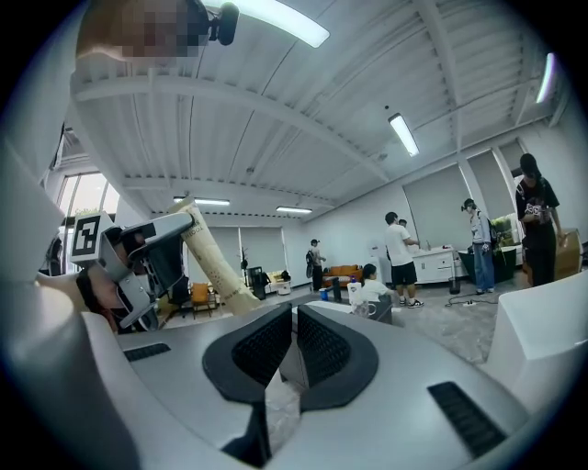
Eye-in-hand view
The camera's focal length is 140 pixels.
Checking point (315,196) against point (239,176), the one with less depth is point (239,176).
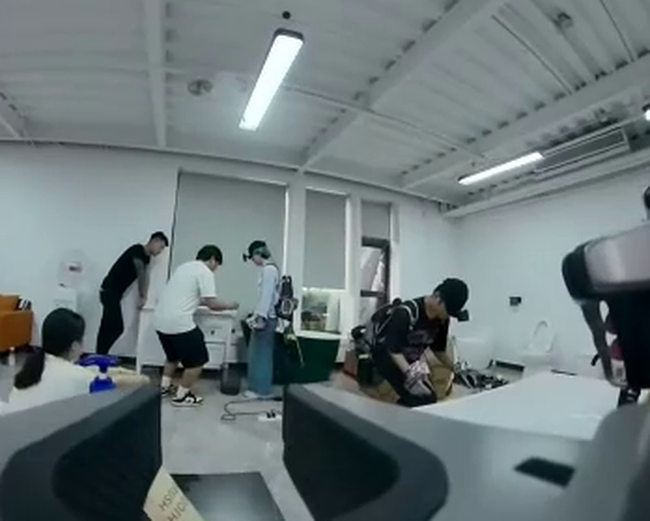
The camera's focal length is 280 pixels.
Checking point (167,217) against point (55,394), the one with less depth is point (55,394).
